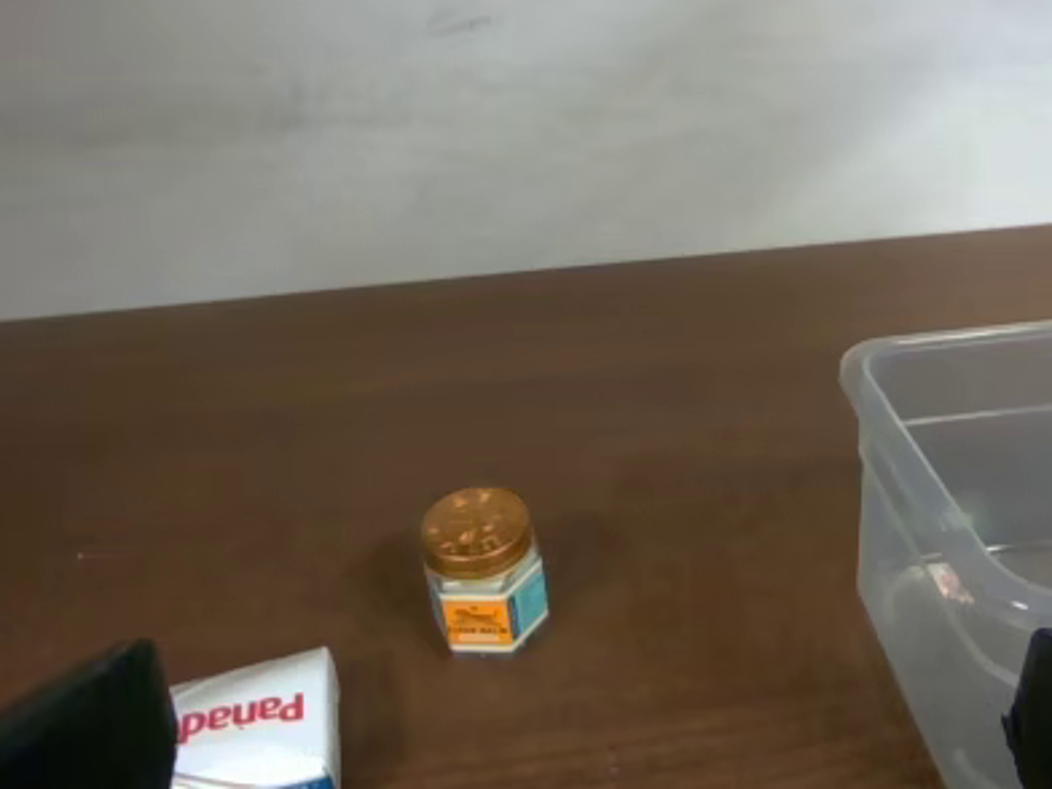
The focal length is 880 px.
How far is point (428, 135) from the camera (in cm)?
57.5
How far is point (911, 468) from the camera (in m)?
0.240
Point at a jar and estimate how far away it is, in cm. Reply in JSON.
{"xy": [476, 530], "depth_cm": 29.8}
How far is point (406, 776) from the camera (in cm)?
27.6
